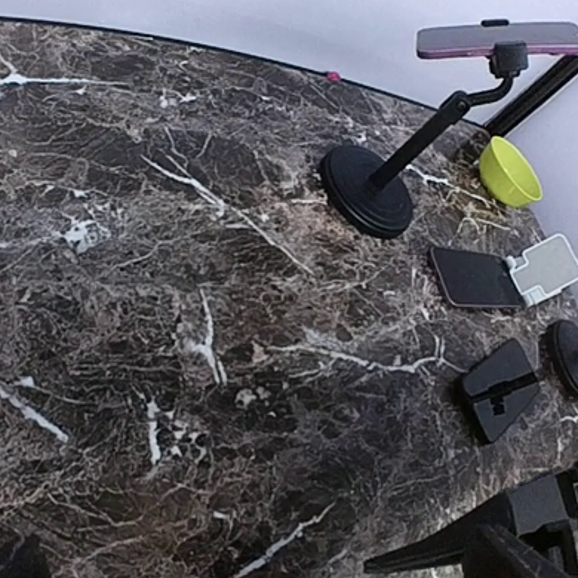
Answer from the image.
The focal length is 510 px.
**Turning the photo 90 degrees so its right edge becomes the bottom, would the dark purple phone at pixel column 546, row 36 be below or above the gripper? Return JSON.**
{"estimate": "below"}

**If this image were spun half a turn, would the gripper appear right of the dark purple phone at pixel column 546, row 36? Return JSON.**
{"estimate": "yes"}

